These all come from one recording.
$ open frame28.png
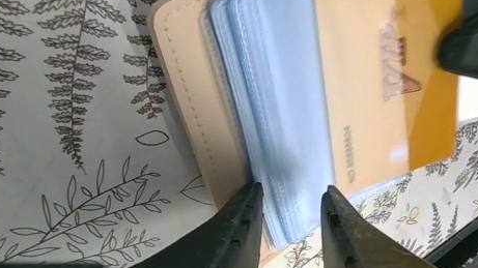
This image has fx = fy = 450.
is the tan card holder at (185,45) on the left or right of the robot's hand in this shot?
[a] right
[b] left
b
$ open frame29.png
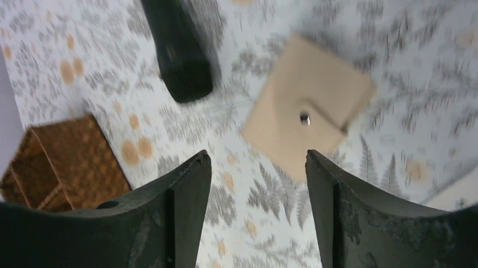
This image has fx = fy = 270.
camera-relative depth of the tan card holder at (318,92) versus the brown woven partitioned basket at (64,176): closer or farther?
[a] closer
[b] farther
a
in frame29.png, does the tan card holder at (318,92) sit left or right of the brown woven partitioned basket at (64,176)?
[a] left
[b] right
b
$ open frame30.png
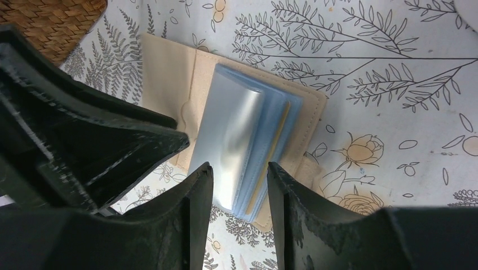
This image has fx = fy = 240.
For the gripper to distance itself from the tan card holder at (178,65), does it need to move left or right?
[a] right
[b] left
a
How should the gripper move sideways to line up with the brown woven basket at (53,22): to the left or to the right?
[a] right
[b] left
b
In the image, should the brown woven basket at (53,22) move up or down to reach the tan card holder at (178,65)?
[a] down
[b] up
a
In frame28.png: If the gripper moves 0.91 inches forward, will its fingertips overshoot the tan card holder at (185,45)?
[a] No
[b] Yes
b
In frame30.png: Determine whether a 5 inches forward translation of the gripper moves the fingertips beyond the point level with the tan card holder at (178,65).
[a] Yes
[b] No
a
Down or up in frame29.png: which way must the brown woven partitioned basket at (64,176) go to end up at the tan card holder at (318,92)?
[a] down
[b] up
b
